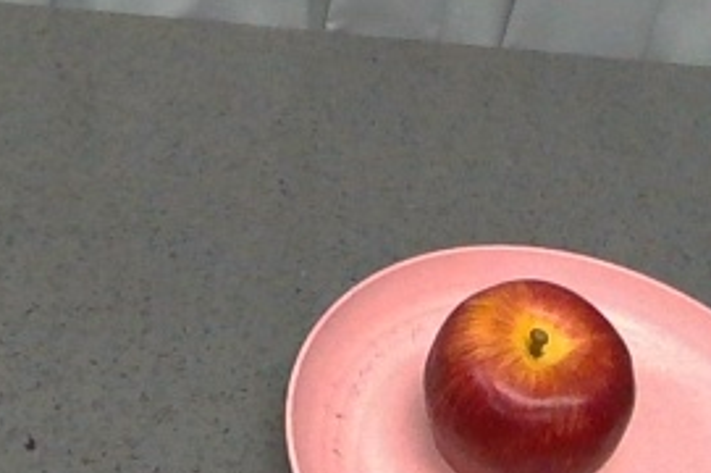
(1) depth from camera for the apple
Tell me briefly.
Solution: Roughly 39.1 centimetres.
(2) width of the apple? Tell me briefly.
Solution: Probably around 7.8 centimetres.
